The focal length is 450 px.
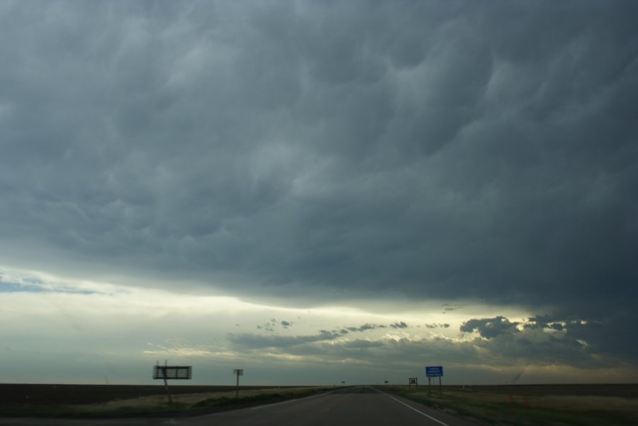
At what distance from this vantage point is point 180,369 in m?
48.0

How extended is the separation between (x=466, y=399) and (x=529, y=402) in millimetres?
7680

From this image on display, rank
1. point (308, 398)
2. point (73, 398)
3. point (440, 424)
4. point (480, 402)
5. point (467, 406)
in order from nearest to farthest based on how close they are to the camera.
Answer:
point (440, 424)
point (467, 406)
point (480, 402)
point (308, 398)
point (73, 398)

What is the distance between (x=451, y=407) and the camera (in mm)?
40406

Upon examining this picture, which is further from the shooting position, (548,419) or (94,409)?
(94,409)

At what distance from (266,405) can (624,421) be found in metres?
29.6

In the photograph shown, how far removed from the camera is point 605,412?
4084 cm

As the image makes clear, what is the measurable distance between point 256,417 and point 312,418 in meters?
3.48

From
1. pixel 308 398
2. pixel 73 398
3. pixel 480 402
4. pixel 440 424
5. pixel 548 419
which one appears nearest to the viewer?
pixel 440 424

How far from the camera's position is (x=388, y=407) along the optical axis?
3888cm

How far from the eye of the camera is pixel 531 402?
187 ft

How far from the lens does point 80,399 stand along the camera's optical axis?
71.1 metres

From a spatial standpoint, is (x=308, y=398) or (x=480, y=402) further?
(x=308, y=398)

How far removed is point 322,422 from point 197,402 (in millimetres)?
27425

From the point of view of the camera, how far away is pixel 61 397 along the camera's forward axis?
76.9 meters

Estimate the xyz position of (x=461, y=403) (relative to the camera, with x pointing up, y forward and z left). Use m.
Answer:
(-19.76, 47.09, -14.83)

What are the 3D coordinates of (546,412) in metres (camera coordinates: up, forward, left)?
(-16.09, 36.72, -18.45)

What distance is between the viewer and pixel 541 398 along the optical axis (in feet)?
238

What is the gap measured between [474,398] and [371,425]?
163 ft

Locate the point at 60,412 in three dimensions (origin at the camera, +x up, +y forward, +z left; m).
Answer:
(-14.04, 32.03, 18.24)

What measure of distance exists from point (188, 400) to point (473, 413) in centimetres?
3709

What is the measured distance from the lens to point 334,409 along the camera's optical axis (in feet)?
116
